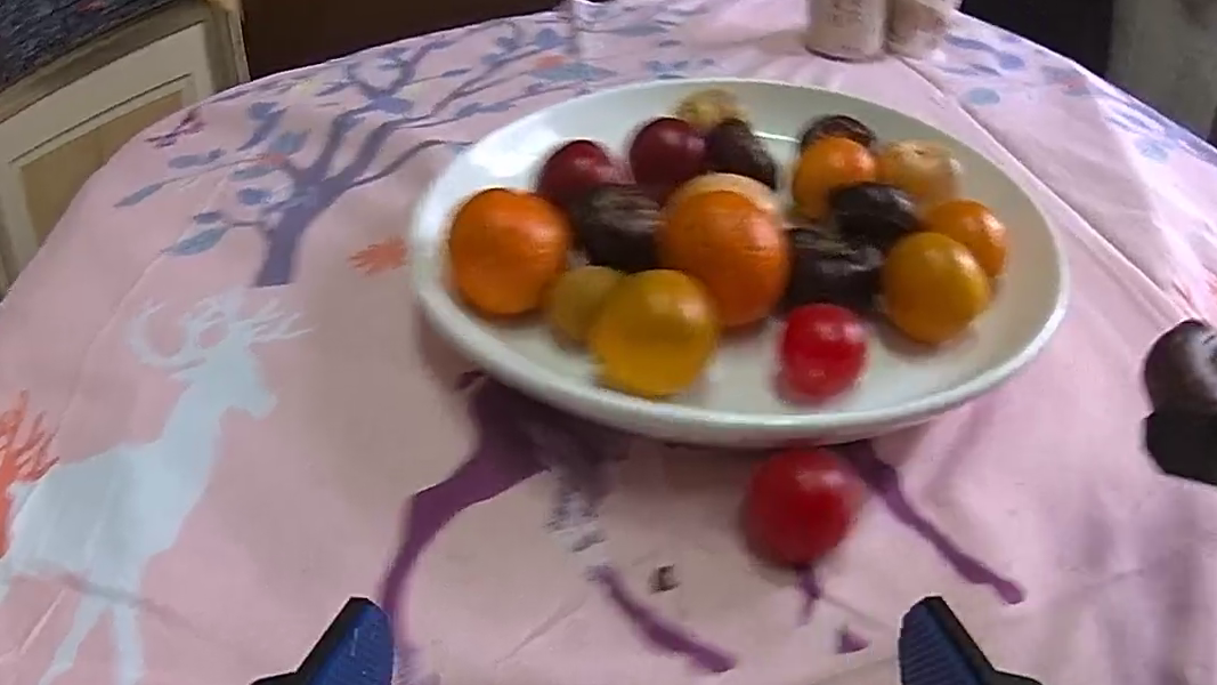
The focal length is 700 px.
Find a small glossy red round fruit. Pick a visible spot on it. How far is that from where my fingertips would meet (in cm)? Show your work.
Where the fingertips would meet: at (643, 604), depth ≈ 13.1 cm
Small glossy red round fruit: at (802, 505), depth ≈ 17.3 cm
Forward = object depth − fingertip depth = 17.3 − 13.1 = 4.2 cm
Right of the fingertips ≈ 4.0 cm
Down from the fingertips ≈ -1.4 cm
Total distance = √(forward² + right² + down²) = √(4.2² + 4.0² + (-1.4)²) = 6.0 cm
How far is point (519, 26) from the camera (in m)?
0.57
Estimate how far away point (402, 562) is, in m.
0.19
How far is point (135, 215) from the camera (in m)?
0.37
